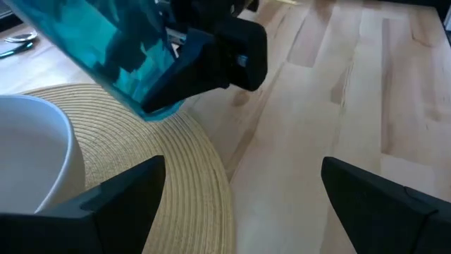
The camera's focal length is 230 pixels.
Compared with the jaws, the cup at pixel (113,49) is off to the left.
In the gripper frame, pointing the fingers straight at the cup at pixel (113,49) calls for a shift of 9.3cm to the left and 5.4cm up.
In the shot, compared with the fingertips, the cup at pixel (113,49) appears higher.
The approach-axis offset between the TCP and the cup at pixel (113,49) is 7.6cm.
